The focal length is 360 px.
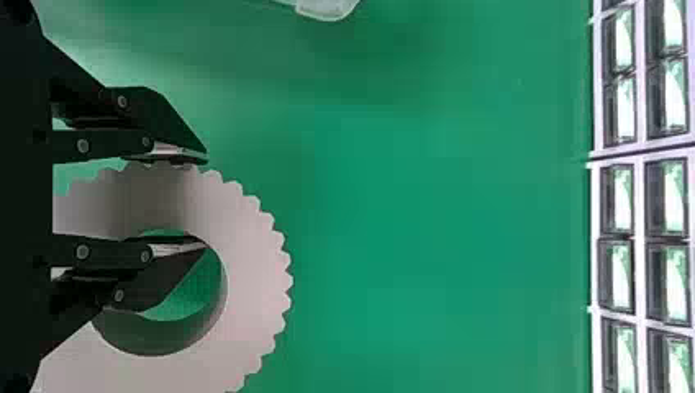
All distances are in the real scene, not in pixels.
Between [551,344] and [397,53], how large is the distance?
12.94 inches

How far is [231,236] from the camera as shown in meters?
0.154

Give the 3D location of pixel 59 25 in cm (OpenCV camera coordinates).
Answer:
(-17.7, -10.7, 21.4)

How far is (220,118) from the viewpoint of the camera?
0.247 metres

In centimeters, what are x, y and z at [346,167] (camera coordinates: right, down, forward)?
(-0.2, -2.5, 28.2)

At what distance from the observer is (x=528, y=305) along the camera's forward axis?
1.155 feet

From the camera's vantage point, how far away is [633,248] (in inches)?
13.73

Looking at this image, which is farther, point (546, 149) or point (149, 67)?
point (546, 149)

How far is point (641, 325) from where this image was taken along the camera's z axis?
13.33 inches

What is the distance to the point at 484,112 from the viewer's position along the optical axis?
34.3cm

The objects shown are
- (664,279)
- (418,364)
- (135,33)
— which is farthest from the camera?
(664,279)

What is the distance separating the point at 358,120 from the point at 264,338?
7.41 inches

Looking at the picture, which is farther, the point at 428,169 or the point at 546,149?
the point at 546,149

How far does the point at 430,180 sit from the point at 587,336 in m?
0.263

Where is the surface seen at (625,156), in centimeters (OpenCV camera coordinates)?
(29.1, -4.6, 36.8)

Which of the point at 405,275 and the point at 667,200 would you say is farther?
the point at 667,200

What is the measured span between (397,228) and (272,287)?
0.516 feet

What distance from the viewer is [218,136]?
0.246 m

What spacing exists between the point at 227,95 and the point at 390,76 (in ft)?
0.452

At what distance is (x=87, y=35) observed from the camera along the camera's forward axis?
219 millimetres

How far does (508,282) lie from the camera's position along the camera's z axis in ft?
1.126

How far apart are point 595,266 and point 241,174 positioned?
378mm

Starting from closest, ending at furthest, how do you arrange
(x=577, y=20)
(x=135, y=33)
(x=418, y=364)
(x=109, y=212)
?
(x=109, y=212) < (x=135, y=33) < (x=418, y=364) < (x=577, y=20)
